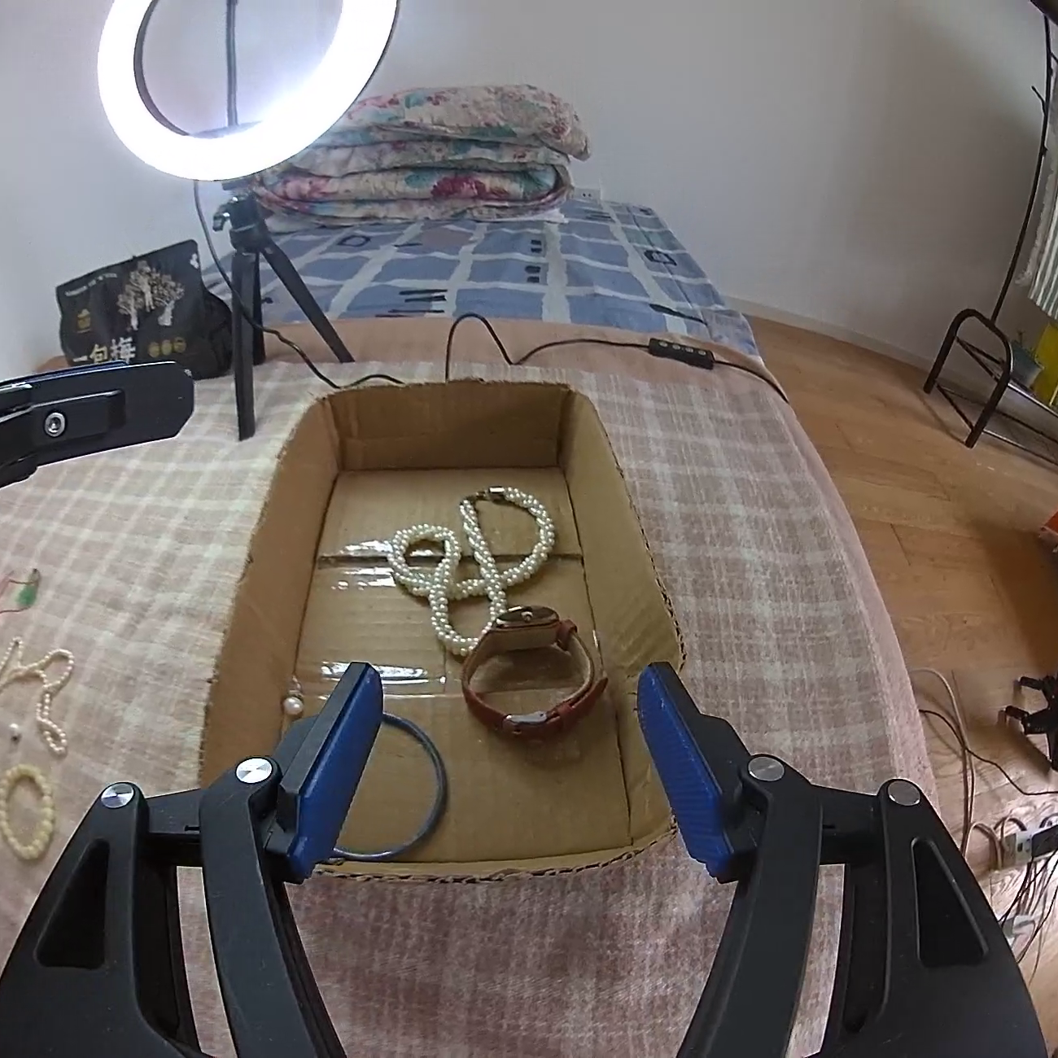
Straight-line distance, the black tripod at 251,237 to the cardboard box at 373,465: 8.8 inches.
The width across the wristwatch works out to 2.3 inches.
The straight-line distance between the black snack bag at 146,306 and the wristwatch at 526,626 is 19.4 inches.
